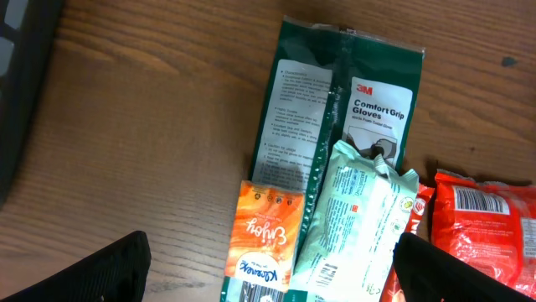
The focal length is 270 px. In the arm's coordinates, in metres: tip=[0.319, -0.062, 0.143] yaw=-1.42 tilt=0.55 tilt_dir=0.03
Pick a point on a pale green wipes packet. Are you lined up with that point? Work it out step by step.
Pale green wipes packet: at (367, 196)
Spot straight below the gripper: (258, 209)
Gap right in the picture ≈ 0.086 m
Gap up in the picture ≈ 0.009 m
Picture right, in the arm's axes = (cos(yaw), sin(yaw)) = (cos(-1.42), sin(-1.42)) = (0.150, -0.989)
Picture up, in the arm's axes = (-sin(yaw), cos(yaw)) = (0.989, 0.150)
Move = gap right × picture right + gap up × picture up = 0.086 × (0.150, -0.989) + 0.009 × (0.989, 0.150) = (0.022, -0.084) m
Goal = tip + move = (0.319, -0.062) + (0.022, -0.084) = (0.341, -0.146) m
Distance to move = √(0.022² + (-0.084)²) = 0.087 m
Lined up (within 0.02 m)? 0.087 ≥ 0.02, so no
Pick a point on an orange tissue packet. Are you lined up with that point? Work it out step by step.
Orange tissue packet: at (265, 233)
Spot straight below the gripper: (258, 209)
Gap right in the picture ≈ 0.005 m
Gap up in the picture ≈ -0.018 m
Picture right, in the arm's axes = (cos(yaw), sin(yaw)) = (cos(-1.42), sin(-1.42)) = (0.150, -0.989)
Picture up, in the arm's axes = (-sin(yaw), cos(yaw)) = (0.989, 0.150)
Move = gap right × picture right + gap up × picture up = 0.005 × (0.150, -0.989) + (-0.018) × (0.989, 0.150) = (-0.017, -0.008) m
Goal = tip + move = (0.319, -0.062) + (-0.017, -0.008) = (0.302, -0.070) m
Distance to move = √((-0.017)² + (-0.008)²) = 0.019 m
Lined up (within 0.02 m)? 0.019 < 0.02, so yes
